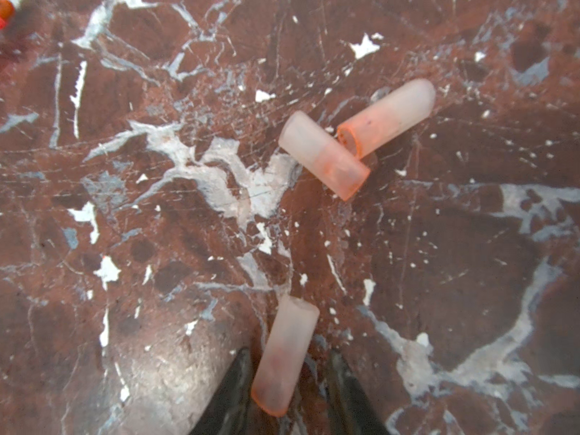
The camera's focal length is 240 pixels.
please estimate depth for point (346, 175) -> 9.3 cm
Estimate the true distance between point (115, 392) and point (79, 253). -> 5.5 cm
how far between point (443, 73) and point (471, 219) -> 6.2 cm
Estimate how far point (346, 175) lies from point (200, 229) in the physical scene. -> 6.3 cm
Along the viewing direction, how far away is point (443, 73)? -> 11.1 cm
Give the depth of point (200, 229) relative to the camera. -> 10.2 cm
